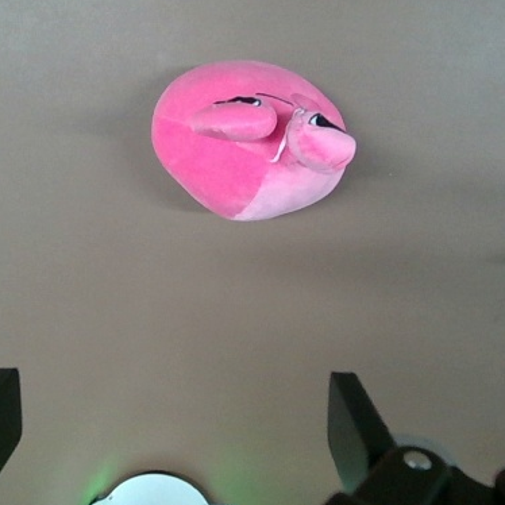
Query: How wide must the gripper open to fit around the hot-pink round pink toy? Reply in plain English.
Result: The hot-pink round pink toy is approximately 16.4 cm in width.
